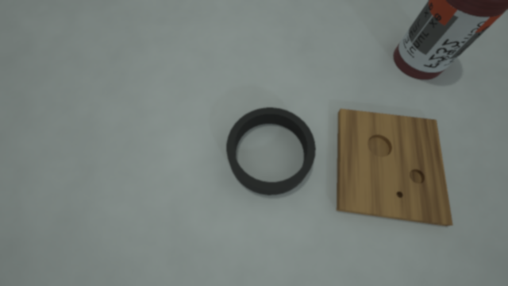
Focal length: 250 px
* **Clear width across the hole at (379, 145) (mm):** 26 mm
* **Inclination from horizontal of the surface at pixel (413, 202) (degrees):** 0 deg
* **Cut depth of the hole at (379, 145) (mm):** 7 mm
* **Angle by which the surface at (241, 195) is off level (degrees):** 0 deg
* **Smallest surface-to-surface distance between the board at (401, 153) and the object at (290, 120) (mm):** 29 mm
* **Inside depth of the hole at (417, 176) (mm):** 6 mm
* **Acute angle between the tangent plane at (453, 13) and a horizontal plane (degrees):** 90 deg
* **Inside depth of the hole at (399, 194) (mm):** 9 mm
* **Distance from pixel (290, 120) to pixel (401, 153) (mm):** 124 mm
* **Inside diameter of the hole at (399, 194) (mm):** 7 mm
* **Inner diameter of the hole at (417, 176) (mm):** 15 mm
